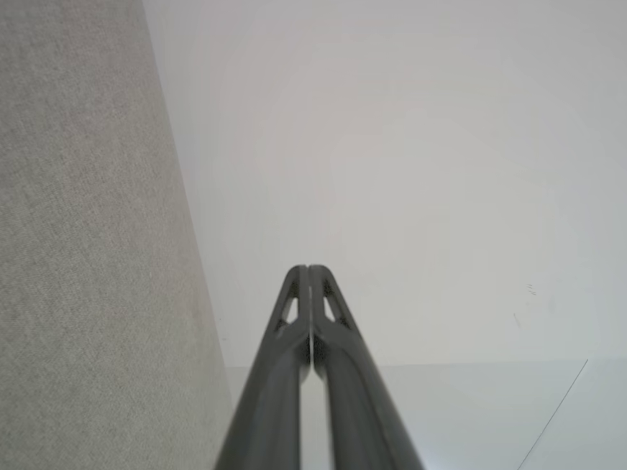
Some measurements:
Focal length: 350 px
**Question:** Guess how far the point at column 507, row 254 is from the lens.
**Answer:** 62.3 centimeters

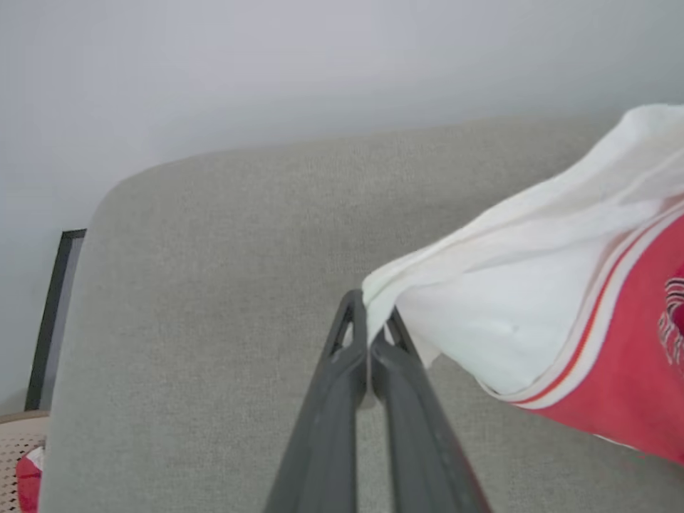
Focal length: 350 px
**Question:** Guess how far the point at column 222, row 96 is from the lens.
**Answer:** 42.0 centimeters

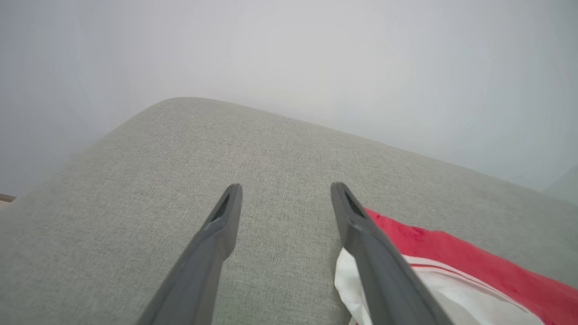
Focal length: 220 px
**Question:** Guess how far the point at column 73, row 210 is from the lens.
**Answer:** 19.6 centimeters

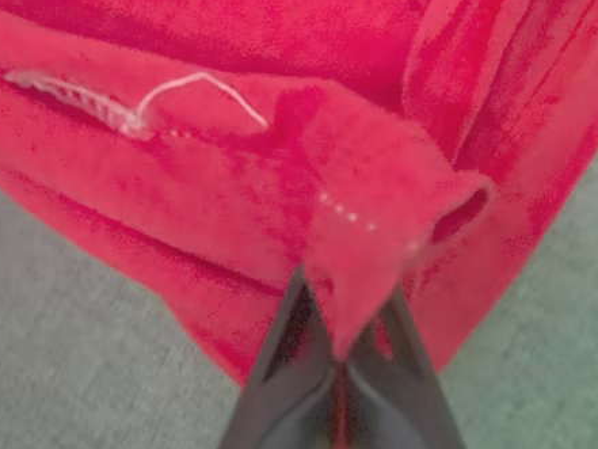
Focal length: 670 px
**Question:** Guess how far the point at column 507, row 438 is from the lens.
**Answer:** 12.7 centimeters

